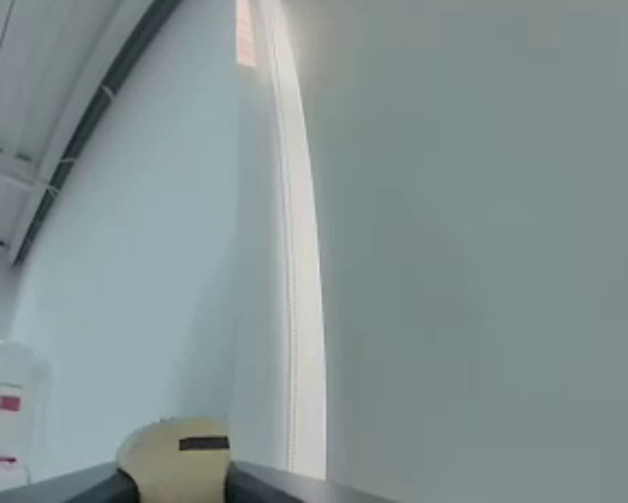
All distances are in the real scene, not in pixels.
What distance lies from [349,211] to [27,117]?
2564mm

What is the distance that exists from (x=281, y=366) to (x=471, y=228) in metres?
0.338

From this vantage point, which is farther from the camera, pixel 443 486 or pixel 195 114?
pixel 195 114

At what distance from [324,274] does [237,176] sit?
237mm

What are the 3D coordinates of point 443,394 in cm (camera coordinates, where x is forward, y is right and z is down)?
(44.2, 18.3, 18.3)

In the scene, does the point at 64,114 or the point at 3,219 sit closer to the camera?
the point at 64,114

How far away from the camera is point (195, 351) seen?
50.2 cm

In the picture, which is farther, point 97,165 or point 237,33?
point 97,165

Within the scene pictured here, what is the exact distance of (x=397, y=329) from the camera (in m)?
0.515

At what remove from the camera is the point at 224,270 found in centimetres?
52.5

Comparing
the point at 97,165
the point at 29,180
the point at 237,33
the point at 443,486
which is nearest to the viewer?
the point at 443,486

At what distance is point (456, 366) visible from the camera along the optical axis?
44.8cm

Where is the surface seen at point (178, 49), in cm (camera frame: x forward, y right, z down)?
(110.2, -44.9, -78.9)

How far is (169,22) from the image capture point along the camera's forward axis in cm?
137.7

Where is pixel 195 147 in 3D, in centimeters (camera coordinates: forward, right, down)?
(73.6, -26.2, -25.2)

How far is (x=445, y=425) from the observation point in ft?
1.389

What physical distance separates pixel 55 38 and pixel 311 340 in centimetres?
221.5

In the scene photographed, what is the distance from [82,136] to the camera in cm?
192.7

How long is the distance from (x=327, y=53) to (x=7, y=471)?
71.37 inches

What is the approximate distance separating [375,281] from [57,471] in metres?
1.078

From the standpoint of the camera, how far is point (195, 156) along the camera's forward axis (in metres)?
0.721

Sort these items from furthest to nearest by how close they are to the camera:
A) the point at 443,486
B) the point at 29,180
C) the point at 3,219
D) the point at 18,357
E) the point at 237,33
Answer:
1. the point at 3,219
2. the point at 29,180
3. the point at 18,357
4. the point at 237,33
5. the point at 443,486

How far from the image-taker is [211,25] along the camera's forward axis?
0.947 m
